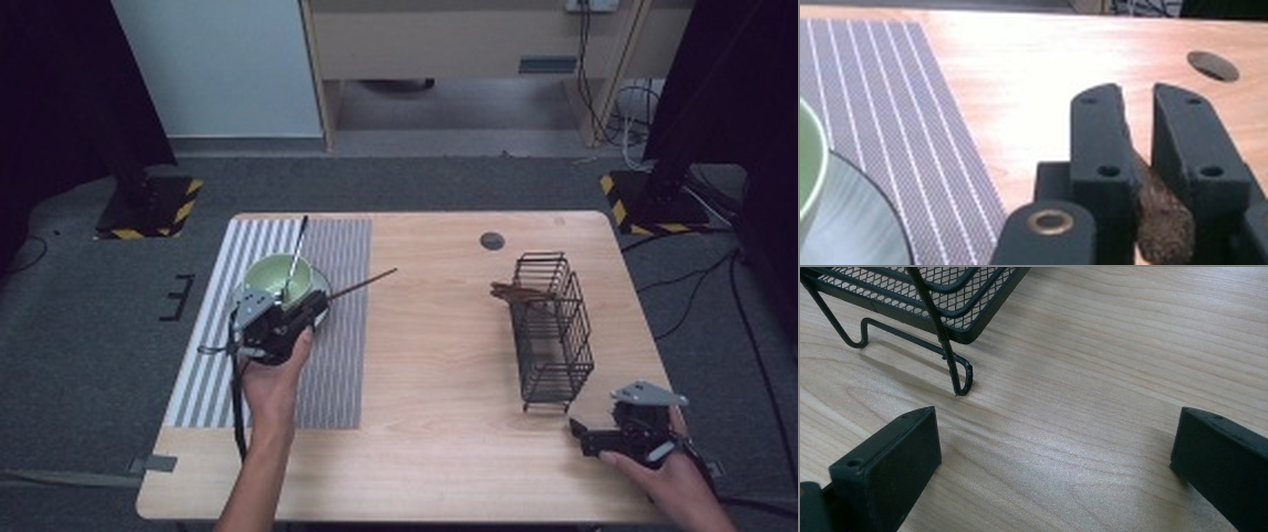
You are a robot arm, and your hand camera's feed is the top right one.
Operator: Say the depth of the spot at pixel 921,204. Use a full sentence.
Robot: Relative to the camera, the spot at pixel 921,204 sits at a depth of 287 mm.
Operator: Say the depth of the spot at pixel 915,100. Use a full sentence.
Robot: Relative to the camera, the spot at pixel 915,100 sits at a depth of 353 mm.
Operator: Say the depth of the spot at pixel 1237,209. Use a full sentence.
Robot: Relative to the camera, the spot at pixel 1237,209 sits at a depth of 77 mm.
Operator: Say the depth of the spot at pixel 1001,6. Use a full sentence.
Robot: Relative to the camera, the spot at pixel 1001,6 sits at a depth of 1821 mm.
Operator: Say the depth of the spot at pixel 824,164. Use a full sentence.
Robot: Relative to the camera, the spot at pixel 824,164 sits at a depth of 189 mm.
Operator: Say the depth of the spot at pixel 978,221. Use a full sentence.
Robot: Relative to the camera, the spot at pixel 978,221 sits at a depth of 286 mm.
